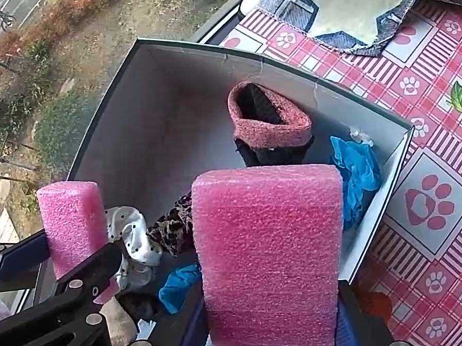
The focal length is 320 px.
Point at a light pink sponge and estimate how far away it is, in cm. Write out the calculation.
Location: (266, 225)
Edges: (200, 263), (338, 261)
Apparent span = √((338 − 200)² + (263 − 261)²) = 138 px
Real span ≈ 4.5 cm
Distance = focal length × real span / apparent span = 320 × 4.5 / 138 = 10.4 cm
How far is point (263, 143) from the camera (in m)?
0.221
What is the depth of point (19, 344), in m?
0.093
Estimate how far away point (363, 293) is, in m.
0.246
